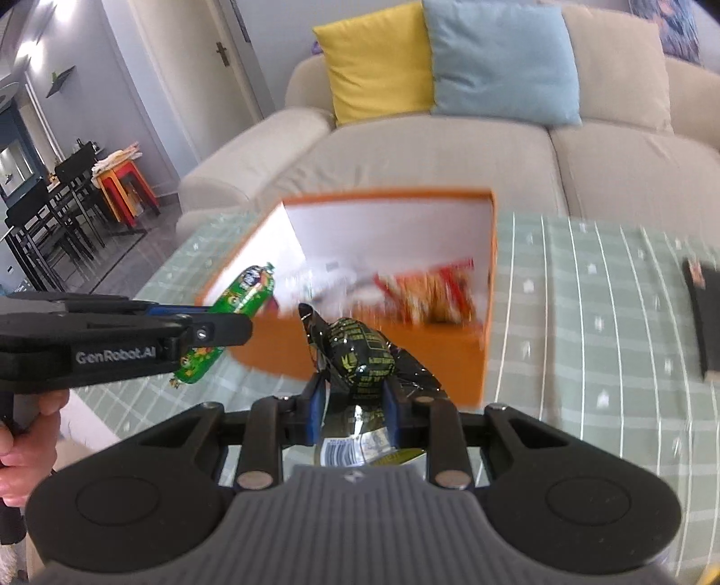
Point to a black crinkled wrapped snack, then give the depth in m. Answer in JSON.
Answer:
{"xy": [360, 356], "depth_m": 0.123}

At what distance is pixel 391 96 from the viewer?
92.9cm

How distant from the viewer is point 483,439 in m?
0.084

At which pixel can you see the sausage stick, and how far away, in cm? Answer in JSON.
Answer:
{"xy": [248, 290], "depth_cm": 19.5}

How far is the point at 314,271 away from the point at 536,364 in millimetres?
338

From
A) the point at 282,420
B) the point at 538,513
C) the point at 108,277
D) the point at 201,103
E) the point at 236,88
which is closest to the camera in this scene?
the point at 538,513

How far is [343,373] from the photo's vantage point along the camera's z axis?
0.122m

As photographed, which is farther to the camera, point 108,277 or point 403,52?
point 108,277

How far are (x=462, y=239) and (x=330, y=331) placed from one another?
0.326m

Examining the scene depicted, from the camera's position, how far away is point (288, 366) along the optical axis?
35.7 cm

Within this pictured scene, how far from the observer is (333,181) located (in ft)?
2.367

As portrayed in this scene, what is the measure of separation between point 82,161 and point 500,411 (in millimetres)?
3232

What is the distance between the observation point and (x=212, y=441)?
7.3cm

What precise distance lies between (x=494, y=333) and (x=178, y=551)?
36.8 centimetres

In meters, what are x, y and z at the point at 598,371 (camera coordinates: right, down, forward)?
(0.255, 0.072, 0.282)

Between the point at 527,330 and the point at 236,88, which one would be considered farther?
the point at 236,88

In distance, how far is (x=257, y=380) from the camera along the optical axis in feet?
1.292

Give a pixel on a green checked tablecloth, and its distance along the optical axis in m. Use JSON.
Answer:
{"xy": [599, 315], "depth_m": 0.325}

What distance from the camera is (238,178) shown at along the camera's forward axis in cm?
84.3

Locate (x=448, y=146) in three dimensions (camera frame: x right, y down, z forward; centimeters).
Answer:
(21.4, -36.3, 69.8)
